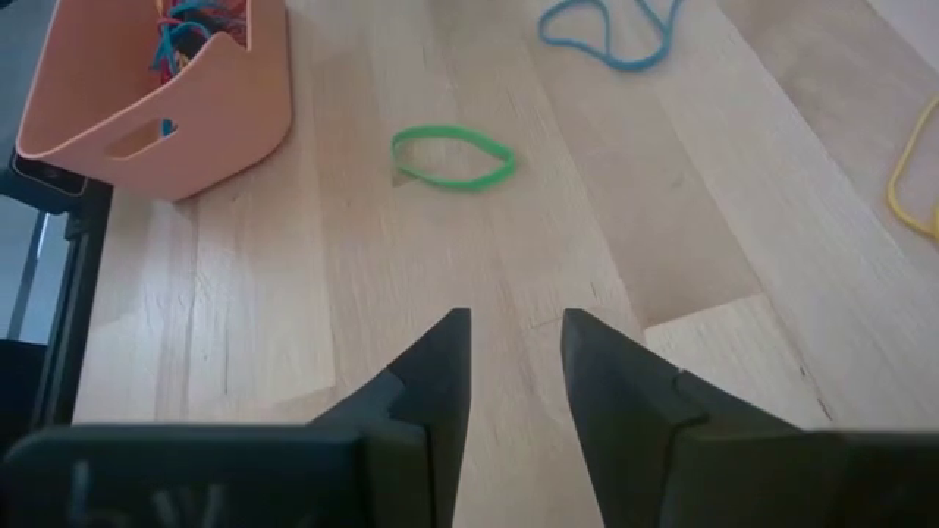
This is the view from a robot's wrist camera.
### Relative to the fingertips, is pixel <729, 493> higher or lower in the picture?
Lower.

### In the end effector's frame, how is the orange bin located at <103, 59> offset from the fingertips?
27.4 cm to the left; 7.3 cm up; 27.5 cm forward.

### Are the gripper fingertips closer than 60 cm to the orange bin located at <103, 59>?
Yes.

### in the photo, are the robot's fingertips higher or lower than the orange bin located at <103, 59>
Lower.

